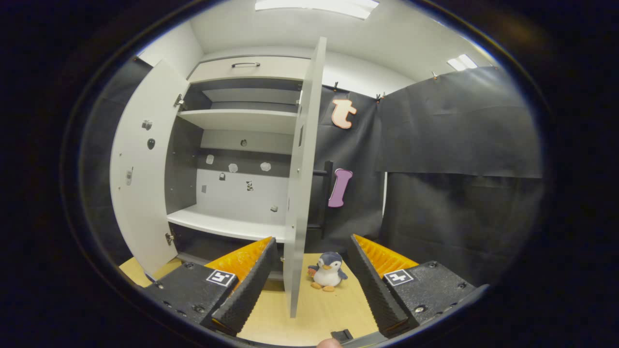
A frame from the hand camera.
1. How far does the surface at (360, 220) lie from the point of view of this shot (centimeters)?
107.9 centimeters.
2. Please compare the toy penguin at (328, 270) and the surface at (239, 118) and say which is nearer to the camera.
The surface at (239, 118).
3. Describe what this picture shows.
A fisheye view shows a two-fingered gripper in front of an open white and grey cabinet, with a plush penguin on a wooden surface and black sheets hanging behind.
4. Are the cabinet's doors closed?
No, they are open.
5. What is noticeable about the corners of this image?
They are dark because the wide-angle lens gives a rounded view.
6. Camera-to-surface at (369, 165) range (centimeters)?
109.0 centimeters.
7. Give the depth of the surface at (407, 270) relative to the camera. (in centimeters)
6.4 centimeters.
